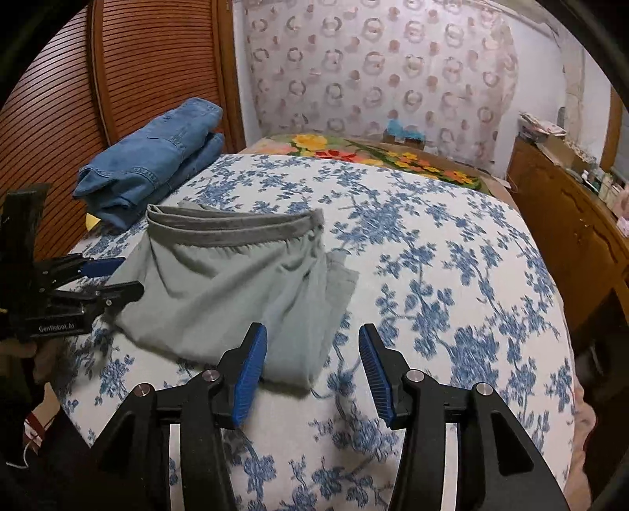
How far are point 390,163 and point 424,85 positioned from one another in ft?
3.191

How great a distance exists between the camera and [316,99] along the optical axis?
1.673m

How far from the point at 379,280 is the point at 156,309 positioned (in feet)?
0.600

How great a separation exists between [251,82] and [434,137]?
5.379ft

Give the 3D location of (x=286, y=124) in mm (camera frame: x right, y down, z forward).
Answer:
(-258, -1269, 1909)

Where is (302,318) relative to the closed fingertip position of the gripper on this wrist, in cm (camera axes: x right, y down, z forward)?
(-0.9, -0.4, 2.7)

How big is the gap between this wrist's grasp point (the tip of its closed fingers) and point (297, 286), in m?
0.054

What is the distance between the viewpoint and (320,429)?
0.120 metres

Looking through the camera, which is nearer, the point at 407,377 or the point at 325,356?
the point at 407,377

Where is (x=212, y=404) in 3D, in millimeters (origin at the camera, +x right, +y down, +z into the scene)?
(-32, 42, 63)

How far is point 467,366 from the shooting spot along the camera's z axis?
0.141 m

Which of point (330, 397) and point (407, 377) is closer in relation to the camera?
point (407, 377)

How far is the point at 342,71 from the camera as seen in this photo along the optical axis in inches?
56.65

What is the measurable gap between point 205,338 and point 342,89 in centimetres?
203.6

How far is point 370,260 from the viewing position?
0.214 metres

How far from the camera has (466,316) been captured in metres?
0.169

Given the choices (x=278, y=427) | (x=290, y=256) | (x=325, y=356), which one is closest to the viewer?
(x=278, y=427)

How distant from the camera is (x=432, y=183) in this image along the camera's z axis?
0.323 meters

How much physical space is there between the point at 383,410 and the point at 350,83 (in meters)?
2.067

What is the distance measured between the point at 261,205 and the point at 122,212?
20.5 centimetres

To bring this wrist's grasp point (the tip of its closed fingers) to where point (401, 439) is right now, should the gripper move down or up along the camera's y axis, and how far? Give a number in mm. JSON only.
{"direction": "down", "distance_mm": 65}

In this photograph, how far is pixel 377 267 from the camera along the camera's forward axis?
20.9 cm

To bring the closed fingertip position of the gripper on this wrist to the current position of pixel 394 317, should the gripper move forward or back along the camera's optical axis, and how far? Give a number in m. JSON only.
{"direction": "forward", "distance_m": 0.044}

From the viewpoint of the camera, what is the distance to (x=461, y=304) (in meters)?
0.177

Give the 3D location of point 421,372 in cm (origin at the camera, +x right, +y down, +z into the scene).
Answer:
(3.8, 3.7, 7.6)

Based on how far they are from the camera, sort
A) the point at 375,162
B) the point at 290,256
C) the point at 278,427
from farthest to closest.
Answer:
the point at 375,162 > the point at 290,256 > the point at 278,427

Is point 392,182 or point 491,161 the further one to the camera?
point 491,161
